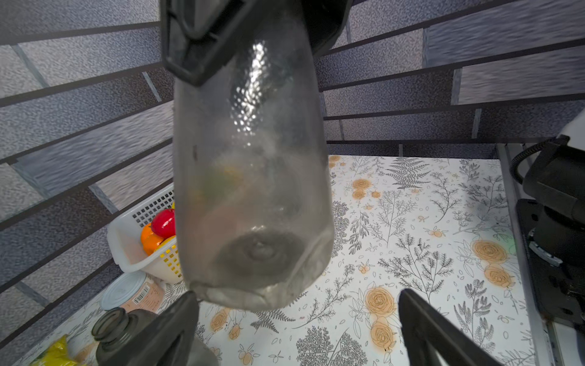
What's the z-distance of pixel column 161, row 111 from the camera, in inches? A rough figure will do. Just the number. 23
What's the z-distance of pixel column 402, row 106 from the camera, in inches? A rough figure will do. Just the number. 22
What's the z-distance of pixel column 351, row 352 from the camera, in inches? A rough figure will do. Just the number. 10
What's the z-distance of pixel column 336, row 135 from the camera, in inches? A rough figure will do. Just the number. 29
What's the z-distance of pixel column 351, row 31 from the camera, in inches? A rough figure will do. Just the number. 21
